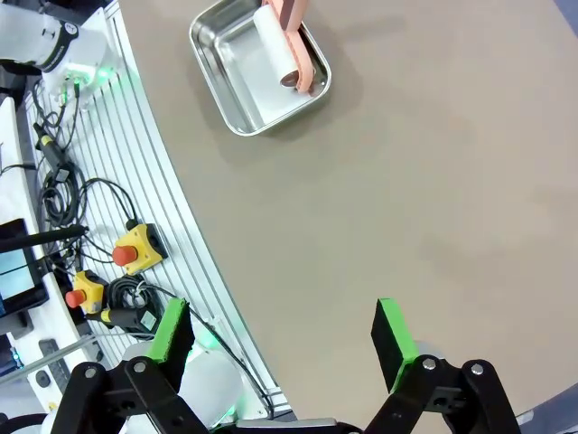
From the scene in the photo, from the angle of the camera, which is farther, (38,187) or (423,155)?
(38,187)

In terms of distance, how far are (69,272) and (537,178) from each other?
972 millimetres

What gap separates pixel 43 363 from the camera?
1.834ft

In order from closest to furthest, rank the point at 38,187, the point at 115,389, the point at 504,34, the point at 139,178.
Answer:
1. the point at 115,389
2. the point at 504,34
3. the point at 139,178
4. the point at 38,187

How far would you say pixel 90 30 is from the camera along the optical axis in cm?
59.0

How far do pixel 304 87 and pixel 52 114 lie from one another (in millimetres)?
763

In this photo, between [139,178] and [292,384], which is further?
[139,178]

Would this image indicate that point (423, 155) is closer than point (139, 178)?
Yes

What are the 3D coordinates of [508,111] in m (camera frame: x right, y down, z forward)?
(0.258, -0.131, 0.313)

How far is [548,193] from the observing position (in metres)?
0.309

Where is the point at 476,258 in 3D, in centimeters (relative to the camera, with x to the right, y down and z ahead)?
(22.0, 4.1, 34.4)

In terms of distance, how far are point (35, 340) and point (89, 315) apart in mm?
374

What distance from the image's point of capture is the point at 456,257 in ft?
1.150

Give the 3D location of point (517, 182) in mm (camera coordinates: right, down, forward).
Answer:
(268, -48, 320)

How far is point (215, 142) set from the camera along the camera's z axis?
41.8cm

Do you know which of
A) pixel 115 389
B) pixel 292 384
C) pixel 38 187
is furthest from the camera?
pixel 38 187

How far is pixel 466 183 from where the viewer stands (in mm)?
339

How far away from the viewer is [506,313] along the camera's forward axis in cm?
33.8

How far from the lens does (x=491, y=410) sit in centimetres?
6.8

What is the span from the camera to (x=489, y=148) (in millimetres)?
326

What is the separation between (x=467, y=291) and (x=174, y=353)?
354 millimetres

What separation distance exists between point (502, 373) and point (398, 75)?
40.8 cm

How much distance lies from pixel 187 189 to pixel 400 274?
29.9cm
